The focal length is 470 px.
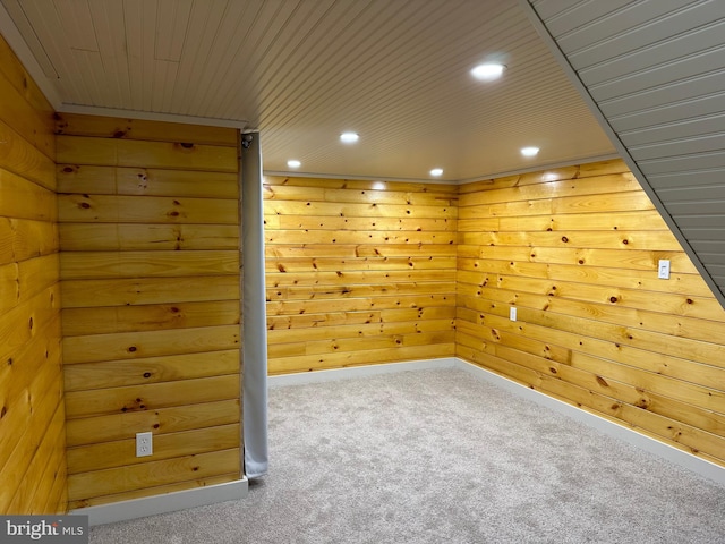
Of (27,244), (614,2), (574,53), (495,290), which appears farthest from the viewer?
(495,290)

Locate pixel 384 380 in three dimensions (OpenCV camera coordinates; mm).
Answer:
(217, 1061, 4621)

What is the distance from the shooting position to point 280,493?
2592 mm

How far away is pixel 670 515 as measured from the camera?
2398 millimetres

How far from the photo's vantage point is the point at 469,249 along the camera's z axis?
490 centimetres

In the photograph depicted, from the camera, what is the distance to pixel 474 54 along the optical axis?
1536mm

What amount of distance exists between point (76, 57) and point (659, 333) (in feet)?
11.2

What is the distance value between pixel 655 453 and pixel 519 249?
1859mm

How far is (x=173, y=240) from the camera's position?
7.84ft

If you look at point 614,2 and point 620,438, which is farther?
point 620,438

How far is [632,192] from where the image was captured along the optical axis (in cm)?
317

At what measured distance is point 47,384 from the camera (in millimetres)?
1864

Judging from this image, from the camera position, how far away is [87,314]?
2262 millimetres

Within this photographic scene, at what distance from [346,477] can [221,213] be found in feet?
5.47

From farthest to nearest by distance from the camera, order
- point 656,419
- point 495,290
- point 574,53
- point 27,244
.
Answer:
point 495,290, point 656,419, point 27,244, point 574,53

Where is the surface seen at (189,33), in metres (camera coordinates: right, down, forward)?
(-0.51, -0.71, 1.40)

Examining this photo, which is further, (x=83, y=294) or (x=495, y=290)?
(x=495, y=290)

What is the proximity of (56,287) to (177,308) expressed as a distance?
1.76 ft

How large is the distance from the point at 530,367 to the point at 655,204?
2.84 meters

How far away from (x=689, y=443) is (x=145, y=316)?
3.25 meters

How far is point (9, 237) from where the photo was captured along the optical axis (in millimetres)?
1359

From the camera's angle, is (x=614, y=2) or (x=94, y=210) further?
(x=94, y=210)

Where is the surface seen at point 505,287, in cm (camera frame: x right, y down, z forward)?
(133, 14, 438)
